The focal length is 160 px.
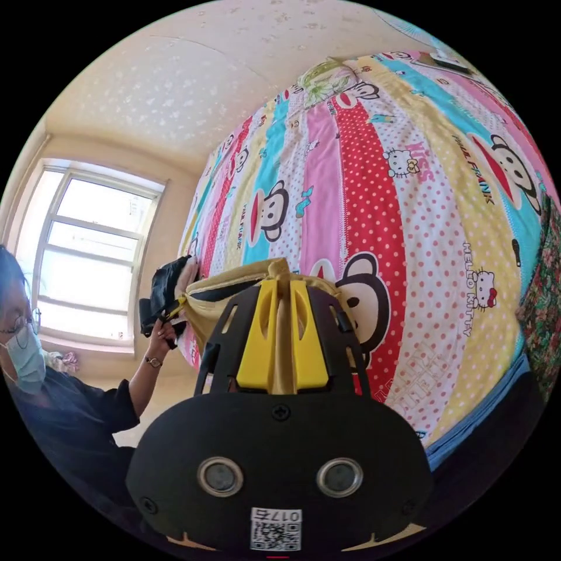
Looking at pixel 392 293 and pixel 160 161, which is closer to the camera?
pixel 392 293

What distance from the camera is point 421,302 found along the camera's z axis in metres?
0.184

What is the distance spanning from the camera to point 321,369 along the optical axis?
0.063 meters

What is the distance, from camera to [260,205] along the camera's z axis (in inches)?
18.73

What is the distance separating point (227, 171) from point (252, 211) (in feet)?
1.662

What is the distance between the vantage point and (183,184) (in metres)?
1.360

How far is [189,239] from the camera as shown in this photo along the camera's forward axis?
93.2cm

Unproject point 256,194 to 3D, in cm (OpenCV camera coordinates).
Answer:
(-7.0, -30.4, 49.9)

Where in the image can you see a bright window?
[87,251]

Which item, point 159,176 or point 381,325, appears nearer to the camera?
point 381,325

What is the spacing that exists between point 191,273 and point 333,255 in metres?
0.640

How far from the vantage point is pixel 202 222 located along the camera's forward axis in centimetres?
83.0

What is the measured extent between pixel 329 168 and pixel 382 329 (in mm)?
366

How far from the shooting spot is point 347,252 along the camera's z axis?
0.904 ft

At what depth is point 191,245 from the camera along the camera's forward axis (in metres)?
0.887

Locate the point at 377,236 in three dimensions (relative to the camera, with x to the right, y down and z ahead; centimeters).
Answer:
(16.7, -8.2, 23.9)

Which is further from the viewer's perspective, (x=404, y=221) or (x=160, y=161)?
(x=160, y=161)

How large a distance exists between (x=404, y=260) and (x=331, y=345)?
224mm
